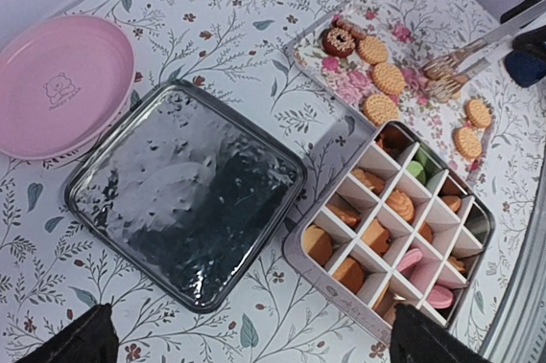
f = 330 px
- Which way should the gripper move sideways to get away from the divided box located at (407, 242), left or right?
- Left.
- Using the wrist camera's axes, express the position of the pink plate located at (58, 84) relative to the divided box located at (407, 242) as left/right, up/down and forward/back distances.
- Left by 14.5 inches, then up by 6.5 inches, then forward by 2.1 inches.
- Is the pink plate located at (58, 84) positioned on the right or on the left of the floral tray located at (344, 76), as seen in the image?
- Left.
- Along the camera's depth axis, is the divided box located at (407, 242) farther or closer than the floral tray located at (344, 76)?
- Closer.
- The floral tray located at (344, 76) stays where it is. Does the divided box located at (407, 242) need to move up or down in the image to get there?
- Up.
